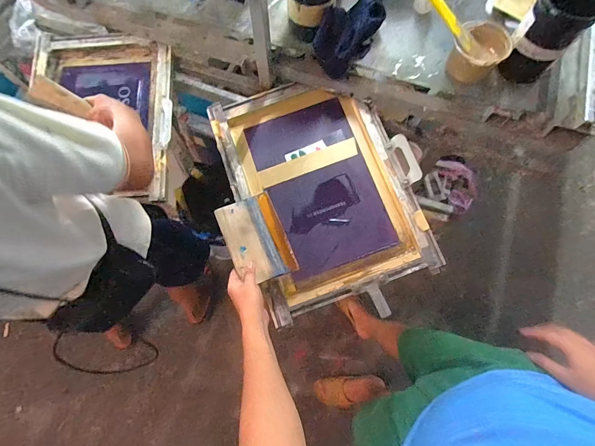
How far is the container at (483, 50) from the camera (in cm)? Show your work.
Edge pixels: (449, 53), (510, 53)
Real size ~ 13.1 cm
Size in pixels = 510 - 449 = 61 px
Focal length ~ 320 px
Distance from the camera = focal length * real size / size in pixels = 320 * 13.1 / 61 = 68.7 cm
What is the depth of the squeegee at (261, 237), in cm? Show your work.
Edge pixels: (241, 200), (271, 278)
Real size ~ 17.6 cm
Size in pixels = sqrt((271 - 241)**2 + (278 - 200)**2) = 84 px
Distance from the camera = focal length * real size / size in pixels = 320 * 17.6 / 84 = 67.0 cm
